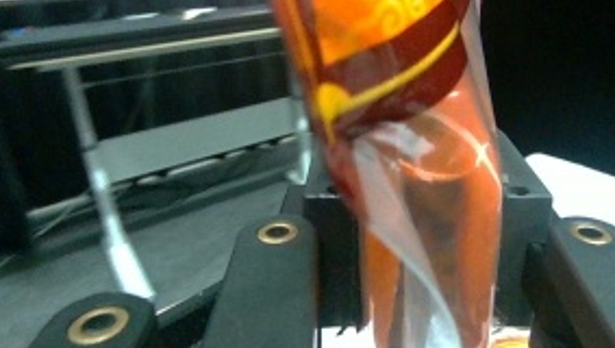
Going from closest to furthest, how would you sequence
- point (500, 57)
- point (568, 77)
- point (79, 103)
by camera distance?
point (568, 77) < point (500, 57) < point (79, 103)

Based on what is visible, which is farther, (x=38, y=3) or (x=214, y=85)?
(x=214, y=85)

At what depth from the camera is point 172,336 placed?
6.7 centimetres

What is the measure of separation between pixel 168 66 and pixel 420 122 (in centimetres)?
176.1

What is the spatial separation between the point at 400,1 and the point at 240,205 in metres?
1.856

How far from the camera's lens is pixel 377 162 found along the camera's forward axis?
0.066 meters

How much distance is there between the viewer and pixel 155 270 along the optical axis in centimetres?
155.1

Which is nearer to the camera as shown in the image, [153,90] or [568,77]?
[568,77]

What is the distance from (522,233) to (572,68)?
47.90 inches

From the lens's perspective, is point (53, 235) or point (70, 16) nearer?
point (70, 16)

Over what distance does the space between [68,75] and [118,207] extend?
659 millimetres

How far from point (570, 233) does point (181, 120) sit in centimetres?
181.4

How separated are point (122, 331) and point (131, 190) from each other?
7.028 feet

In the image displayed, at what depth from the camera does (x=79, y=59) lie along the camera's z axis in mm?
956

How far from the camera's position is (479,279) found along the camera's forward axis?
0.230 ft

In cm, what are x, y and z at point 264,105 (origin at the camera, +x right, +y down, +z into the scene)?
(-16.3, -26.8, 185.4)

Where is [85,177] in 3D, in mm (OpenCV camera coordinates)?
(-780, 8, 1781)

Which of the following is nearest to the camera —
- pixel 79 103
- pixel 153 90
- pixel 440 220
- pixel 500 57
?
pixel 440 220

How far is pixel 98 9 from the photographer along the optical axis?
1401mm

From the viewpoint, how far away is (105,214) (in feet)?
5.240

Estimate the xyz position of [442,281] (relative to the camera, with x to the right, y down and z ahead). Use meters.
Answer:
(0.020, 0.016, 0.069)

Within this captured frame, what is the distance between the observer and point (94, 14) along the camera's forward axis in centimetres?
139.7

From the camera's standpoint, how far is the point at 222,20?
3.517 ft
